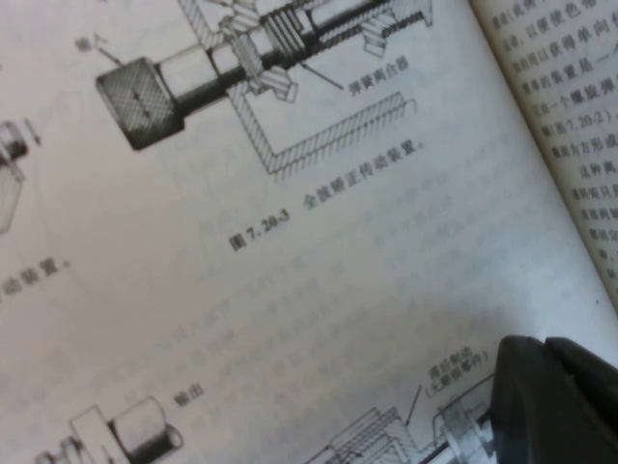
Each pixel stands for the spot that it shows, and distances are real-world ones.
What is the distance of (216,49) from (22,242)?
0.05 m

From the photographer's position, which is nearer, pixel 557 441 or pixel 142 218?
pixel 557 441

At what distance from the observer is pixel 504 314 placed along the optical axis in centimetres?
12.9

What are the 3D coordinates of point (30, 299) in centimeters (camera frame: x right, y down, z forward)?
(-4.9, 1.1, 10.5)

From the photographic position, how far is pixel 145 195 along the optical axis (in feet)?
0.36

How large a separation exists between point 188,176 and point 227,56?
2.5 centimetres

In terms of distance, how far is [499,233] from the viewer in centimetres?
12.9

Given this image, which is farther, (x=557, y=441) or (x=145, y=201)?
(x=145, y=201)

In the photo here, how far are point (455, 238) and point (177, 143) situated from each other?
6.1cm

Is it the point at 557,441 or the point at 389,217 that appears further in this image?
the point at 389,217

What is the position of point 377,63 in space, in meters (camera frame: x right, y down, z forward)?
(0.015, -0.037, 0.123)

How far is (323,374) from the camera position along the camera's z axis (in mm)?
118

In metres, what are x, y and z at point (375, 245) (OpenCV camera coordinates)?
(0.014, 0.001, 0.122)

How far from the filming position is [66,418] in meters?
0.10

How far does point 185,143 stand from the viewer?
113 mm

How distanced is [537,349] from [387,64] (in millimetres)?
65

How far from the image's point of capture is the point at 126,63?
11.0 cm

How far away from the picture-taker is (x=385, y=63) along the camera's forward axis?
0.406 ft

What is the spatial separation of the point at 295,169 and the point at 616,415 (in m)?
0.07

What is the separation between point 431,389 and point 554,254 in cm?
4.2

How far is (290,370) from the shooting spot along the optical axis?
0.12 metres
